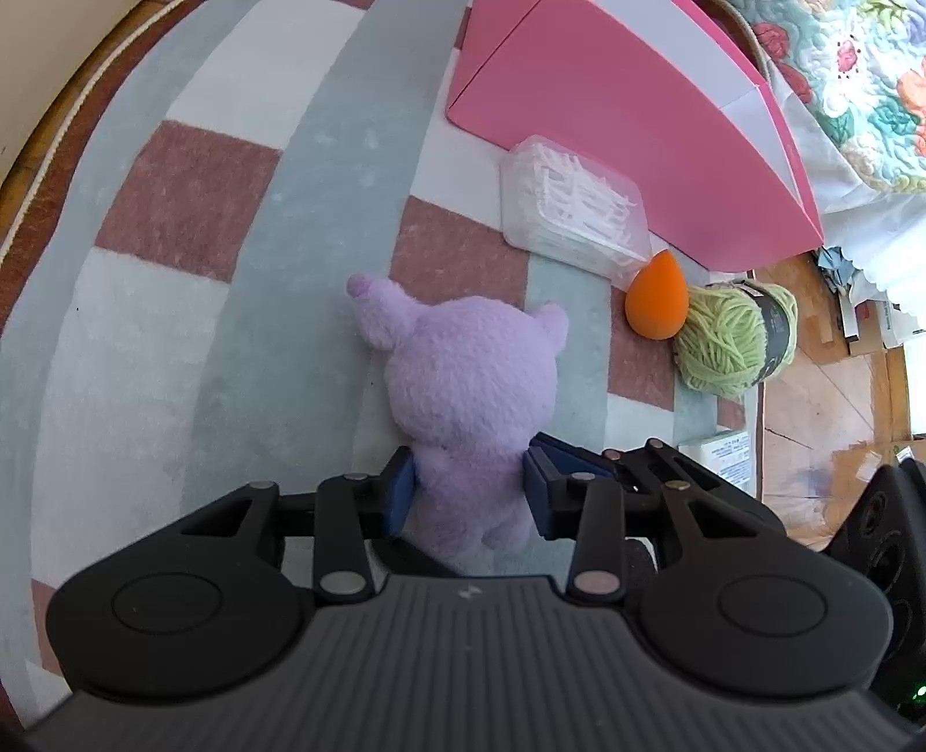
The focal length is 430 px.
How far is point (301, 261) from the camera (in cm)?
16.4
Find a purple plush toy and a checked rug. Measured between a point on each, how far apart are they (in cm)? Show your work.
Purple plush toy: pixel (467, 369), depth: about 14.3 cm
Checked rug: pixel (191, 191), depth: about 14.4 cm
Offset in the image plane: about 13.6 cm
Depth offset = 14.4 - 14.3 = 0.1 cm
Straight-line distance = sqrt(offset in the image plane^2 + depth offset^2) = sqrt(13.6^2 + 0.1^2) = 13.6 cm
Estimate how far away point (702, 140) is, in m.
0.189
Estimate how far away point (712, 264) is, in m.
0.314
